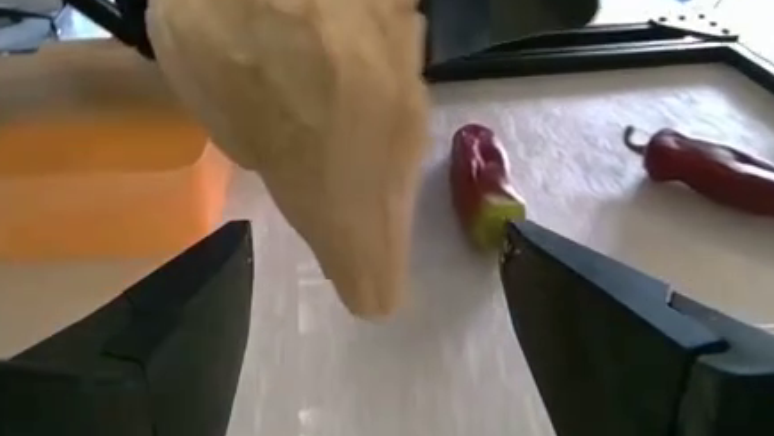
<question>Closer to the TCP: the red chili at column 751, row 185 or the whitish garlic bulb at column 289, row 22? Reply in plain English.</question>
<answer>The whitish garlic bulb — that one's closer.</answer>
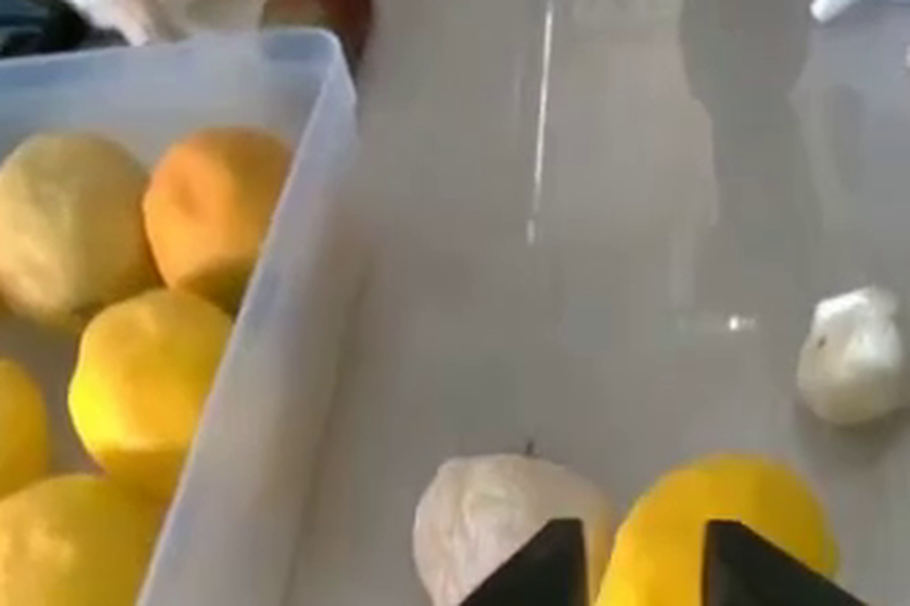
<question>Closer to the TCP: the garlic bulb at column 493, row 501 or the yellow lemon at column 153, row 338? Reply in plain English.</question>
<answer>The garlic bulb — that one's closer.</answer>
